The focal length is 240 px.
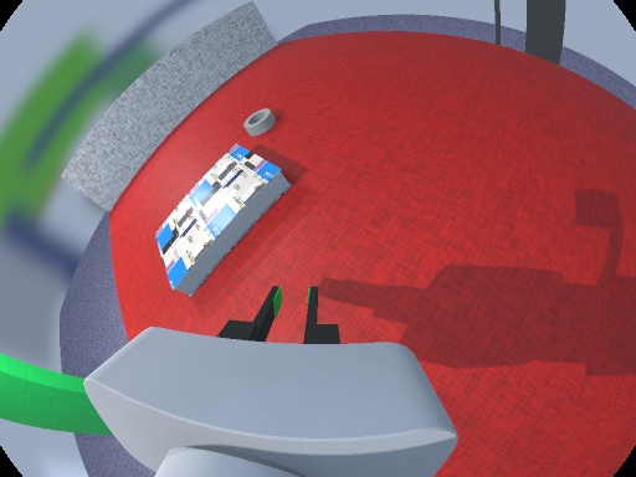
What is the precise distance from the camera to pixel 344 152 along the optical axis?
0.259m

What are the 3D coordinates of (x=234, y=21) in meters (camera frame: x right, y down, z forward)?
(-0.299, -0.774, 0.551)

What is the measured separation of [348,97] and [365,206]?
21.1 centimetres

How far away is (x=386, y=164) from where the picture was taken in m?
0.229

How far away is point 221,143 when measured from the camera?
0.391m

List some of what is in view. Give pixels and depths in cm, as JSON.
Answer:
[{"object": "book", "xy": [216, 216], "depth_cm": 24.6}]

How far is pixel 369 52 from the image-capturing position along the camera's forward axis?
38.4 cm

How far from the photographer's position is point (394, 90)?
0.289 meters

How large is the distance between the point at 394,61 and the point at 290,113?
8.81 inches

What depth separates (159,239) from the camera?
0.915ft

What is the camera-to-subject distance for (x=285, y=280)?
211 millimetres

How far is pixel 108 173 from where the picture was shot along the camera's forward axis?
0.528m

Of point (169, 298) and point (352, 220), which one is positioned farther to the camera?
point (169, 298)

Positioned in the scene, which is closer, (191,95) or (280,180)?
(280,180)

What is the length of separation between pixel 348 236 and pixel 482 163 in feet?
0.518

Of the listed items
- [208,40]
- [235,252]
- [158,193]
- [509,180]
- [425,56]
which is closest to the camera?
[509,180]

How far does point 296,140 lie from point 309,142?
0.024 meters

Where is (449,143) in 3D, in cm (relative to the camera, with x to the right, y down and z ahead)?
(14.1, -10.3, 21.4)
